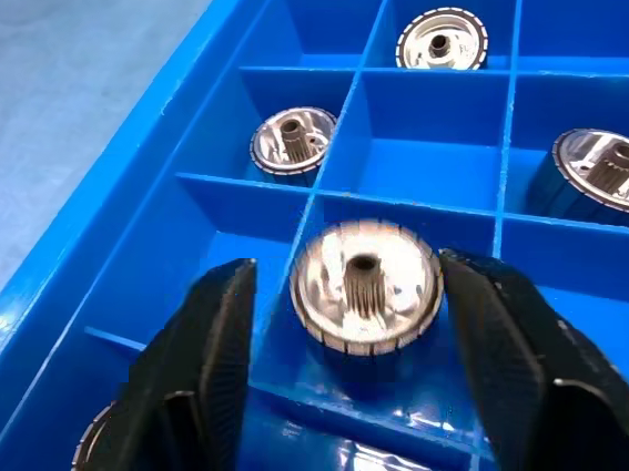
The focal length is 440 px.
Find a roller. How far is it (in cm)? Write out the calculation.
Position in the image: (365, 285)
Opposite edges: (291, 288), (442, 288)
Span in pixels = 442 - 291 = 151 px
Real span ~ 4.0 cm
Distance from the camera = focal length * real span / span in pixels = 440 * 4.0 / 151 = 11.7 cm
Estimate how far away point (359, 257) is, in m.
0.12
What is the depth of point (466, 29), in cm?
18.0
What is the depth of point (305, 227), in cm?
13.2
